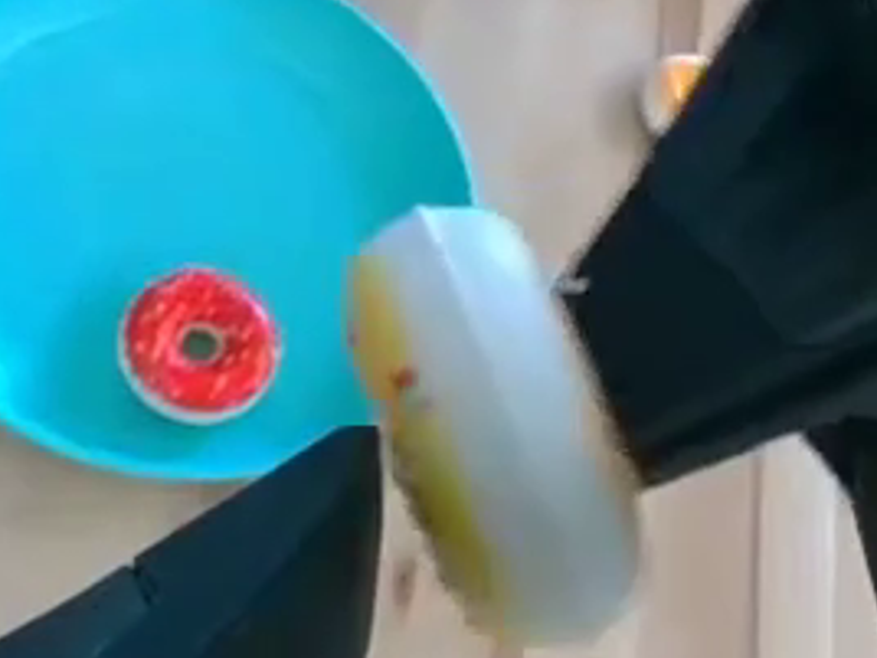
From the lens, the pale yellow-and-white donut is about 93 mm away.
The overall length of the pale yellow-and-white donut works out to 42 mm.
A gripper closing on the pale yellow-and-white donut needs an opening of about 20 mm.
